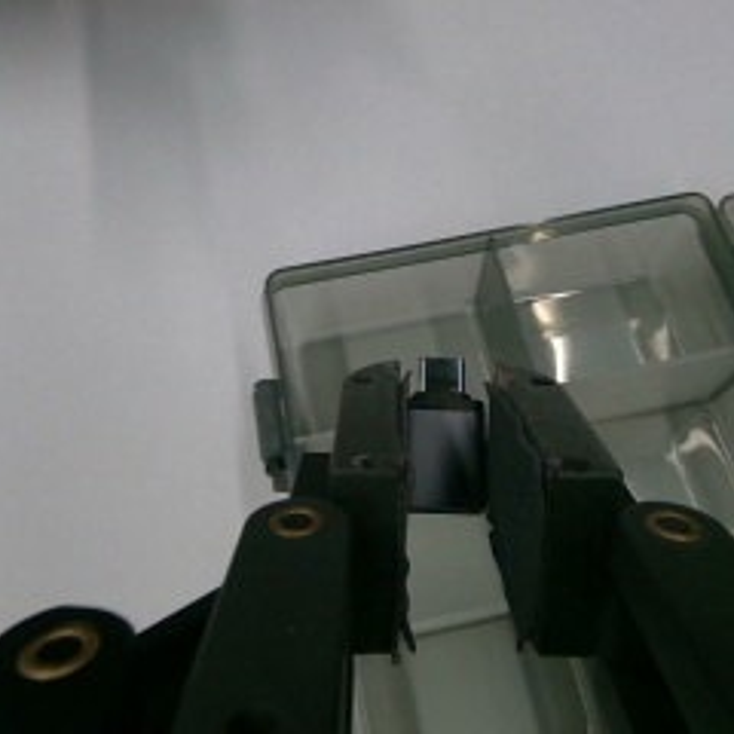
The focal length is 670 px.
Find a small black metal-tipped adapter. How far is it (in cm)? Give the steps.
Position in the image: (441, 444)
Edge pixels: (446, 359), (446, 512)
Size in the image = 512 - 359 = 153 px
Real size ≈ 2.1 cm
Distance from the camera = focal length × real size / size in the image = 670 × 2.1 / 153 = 9.2 cm
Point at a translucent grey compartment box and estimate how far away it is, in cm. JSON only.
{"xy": [652, 307], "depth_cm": 22.2}
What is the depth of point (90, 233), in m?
0.241
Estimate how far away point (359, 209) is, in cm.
24.2
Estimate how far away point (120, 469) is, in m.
0.205
